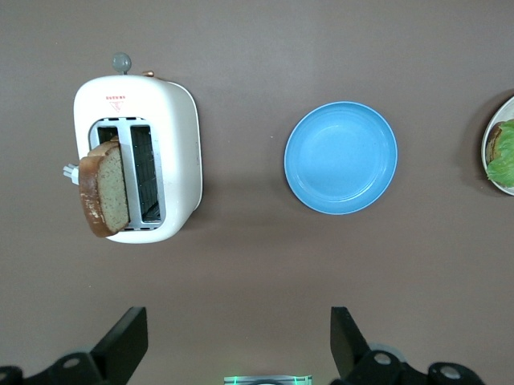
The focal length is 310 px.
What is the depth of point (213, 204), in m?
0.582
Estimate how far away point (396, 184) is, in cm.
57.9
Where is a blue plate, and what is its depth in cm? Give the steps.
Location: (341, 150)
Edges: (284, 158), (397, 158)
Apparent size = 397 - 284 = 113 px
Actual size ≈ 19.7 cm
Depth = focal length · actual size / apparent size = 310 · 19.7 / 113 = 54.0 cm
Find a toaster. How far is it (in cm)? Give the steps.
Location: (148, 111)
Edges: (133, 74), (145, 242)
Apparent size = √((145 - 133)² + (242 - 74)²) = 168 px
Actual size ≈ 21.9 cm
Depth = focal length · actual size / apparent size = 310 · 21.9 / 168 = 40.4 cm
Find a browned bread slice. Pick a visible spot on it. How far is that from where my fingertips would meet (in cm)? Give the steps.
Where the fingertips would meet: pixel (240, 313), depth ≈ 16.4 cm
Browned bread slice: pixel (100, 168), depth ≈ 34.6 cm
Forward = object depth - fingertip depth = 34.6 - 16.4 = 18.2 cm
Right of the fingertips ≈ -16.7 cm
Down from the fingertips ≈ -9.3 cm
Distance = √(forward² + right² + down²) = √(18.2² + (-16.7)² + (-9.3)²) = 26.4 cm
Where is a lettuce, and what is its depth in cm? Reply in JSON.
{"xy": [500, 168], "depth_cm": 55.4}
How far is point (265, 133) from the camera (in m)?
0.551
